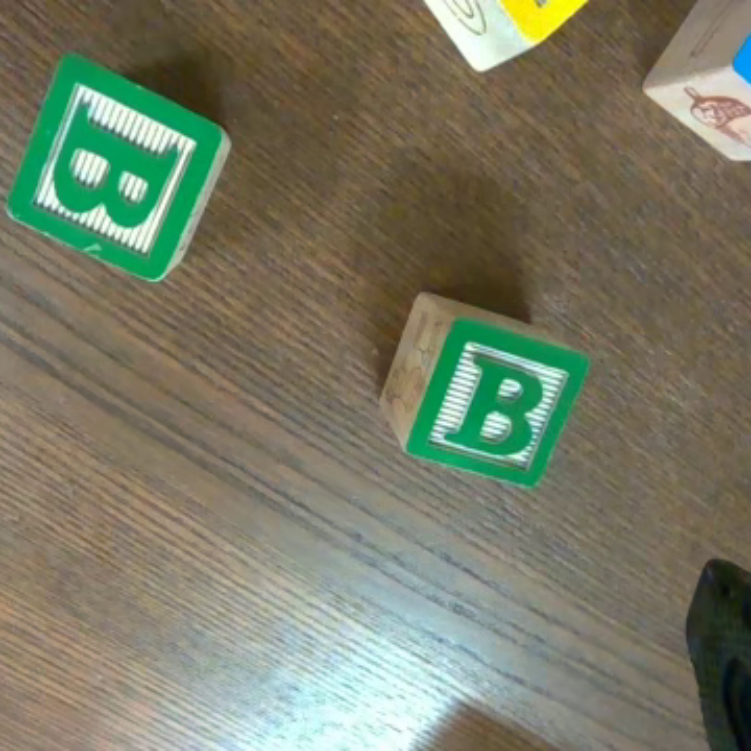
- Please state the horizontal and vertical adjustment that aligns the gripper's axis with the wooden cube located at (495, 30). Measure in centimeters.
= right 3.4; up 7.5
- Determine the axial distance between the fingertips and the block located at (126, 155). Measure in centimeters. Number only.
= 5.2
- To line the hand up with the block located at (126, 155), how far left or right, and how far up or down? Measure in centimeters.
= left 3.2; up 5.5
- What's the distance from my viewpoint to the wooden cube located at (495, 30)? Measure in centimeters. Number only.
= 12.6
